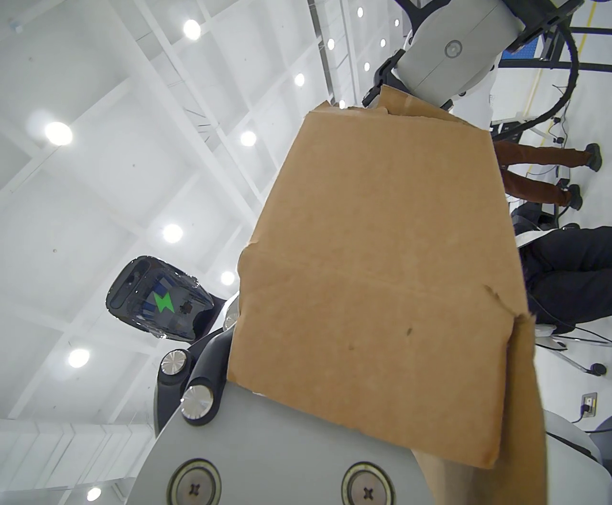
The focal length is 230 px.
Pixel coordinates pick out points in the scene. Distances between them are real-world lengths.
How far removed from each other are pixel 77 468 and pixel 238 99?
6462 millimetres

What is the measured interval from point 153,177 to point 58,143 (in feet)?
3.35

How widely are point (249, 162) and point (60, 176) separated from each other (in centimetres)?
243.4

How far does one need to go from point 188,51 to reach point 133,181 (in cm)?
191.7

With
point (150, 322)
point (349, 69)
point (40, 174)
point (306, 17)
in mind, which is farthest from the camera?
point (349, 69)

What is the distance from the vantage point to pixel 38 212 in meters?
2.48

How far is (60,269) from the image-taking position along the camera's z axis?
2.78 m

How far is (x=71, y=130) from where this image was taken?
8.068ft

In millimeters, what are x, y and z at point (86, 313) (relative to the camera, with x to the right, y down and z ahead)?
(-2810, 944, 3100)

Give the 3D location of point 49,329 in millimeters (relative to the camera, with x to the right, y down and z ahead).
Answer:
(-3190, 1119, 2902)

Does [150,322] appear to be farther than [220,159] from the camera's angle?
No

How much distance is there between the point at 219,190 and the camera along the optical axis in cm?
366.9

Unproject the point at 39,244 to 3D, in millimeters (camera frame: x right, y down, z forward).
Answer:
(-2927, -14, 2564)

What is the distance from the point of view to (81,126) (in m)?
2.50

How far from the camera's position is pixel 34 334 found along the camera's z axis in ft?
9.17

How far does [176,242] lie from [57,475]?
4080 millimetres

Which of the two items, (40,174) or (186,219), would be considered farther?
(186,219)

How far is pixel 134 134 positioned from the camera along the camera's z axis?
9.432 ft

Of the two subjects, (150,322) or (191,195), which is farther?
(191,195)

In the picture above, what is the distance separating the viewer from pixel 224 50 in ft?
10.73

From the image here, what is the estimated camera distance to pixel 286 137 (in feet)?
14.24

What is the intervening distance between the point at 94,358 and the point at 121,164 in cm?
289.5

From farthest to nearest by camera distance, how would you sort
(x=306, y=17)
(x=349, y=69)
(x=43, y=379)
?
1. (x=349, y=69)
2. (x=306, y=17)
3. (x=43, y=379)
